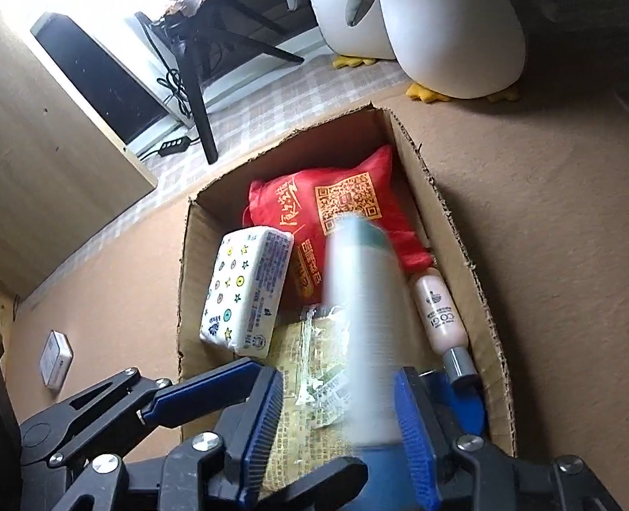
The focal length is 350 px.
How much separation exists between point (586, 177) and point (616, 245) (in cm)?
6.1

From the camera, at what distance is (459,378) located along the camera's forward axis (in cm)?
13.6

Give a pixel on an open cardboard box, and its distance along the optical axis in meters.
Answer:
(487,325), 0.134 meters

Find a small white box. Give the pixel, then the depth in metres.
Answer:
[54,361], 0.374 metres

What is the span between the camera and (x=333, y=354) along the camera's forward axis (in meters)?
0.184

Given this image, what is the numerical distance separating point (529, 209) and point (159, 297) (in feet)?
1.169

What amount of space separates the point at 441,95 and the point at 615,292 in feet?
0.766

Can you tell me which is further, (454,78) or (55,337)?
(55,337)

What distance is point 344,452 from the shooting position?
15.1cm

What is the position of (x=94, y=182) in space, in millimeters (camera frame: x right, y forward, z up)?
(-341, 448, 121)

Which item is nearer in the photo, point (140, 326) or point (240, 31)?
point (140, 326)

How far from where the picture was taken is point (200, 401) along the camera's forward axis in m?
0.148

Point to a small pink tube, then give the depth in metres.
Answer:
(438,314), 0.167 metres

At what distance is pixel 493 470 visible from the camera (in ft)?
0.191

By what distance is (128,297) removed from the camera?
0.375 metres

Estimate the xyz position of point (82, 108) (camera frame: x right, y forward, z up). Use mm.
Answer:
(-318, 361, 207)

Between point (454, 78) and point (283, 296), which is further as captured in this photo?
point (454, 78)

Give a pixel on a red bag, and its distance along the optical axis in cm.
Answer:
(346, 213), 20.8 cm

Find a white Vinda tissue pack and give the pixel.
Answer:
[248,290]

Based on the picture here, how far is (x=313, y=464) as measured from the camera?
15.3 centimetres

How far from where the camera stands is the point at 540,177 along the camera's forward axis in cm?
21.5

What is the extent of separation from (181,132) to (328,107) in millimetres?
284
